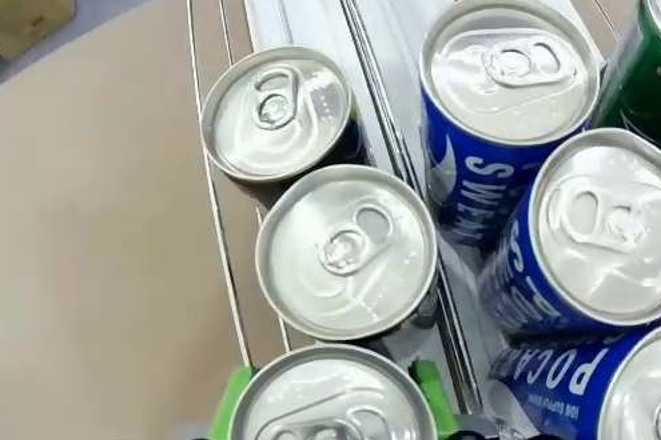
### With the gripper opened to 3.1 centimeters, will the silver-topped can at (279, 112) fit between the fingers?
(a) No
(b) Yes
a

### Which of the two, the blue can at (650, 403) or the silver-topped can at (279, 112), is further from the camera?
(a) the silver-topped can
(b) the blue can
a

